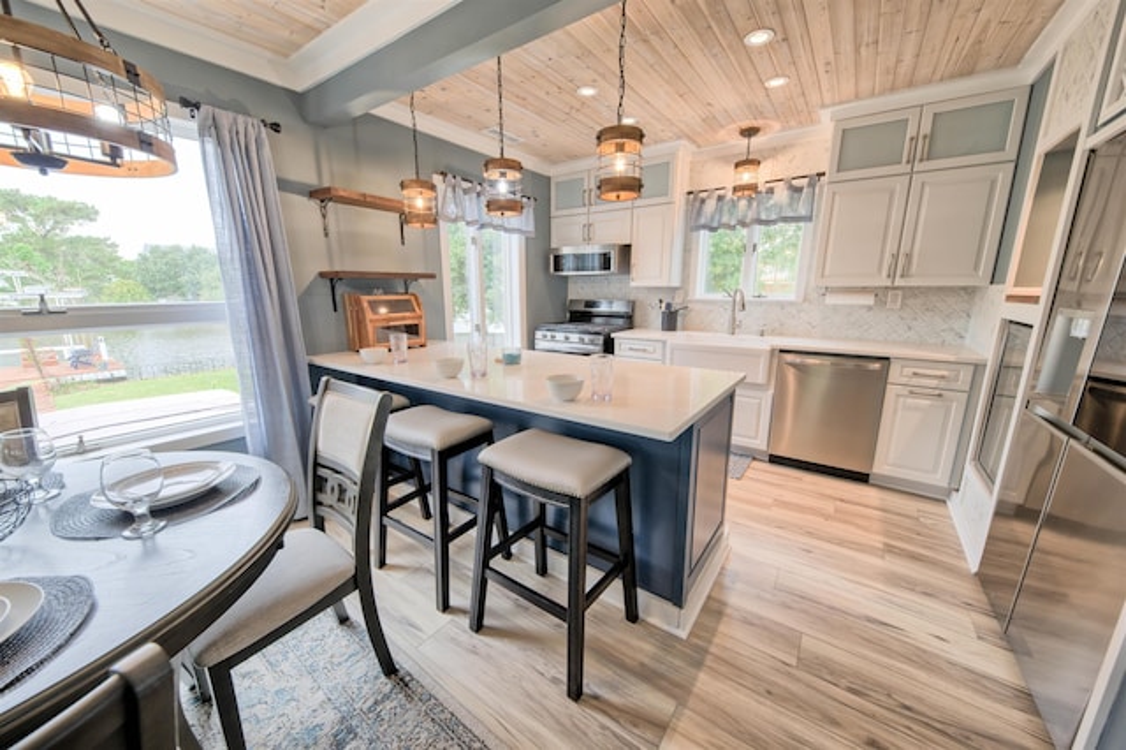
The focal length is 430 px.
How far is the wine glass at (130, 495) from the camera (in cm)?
104.5
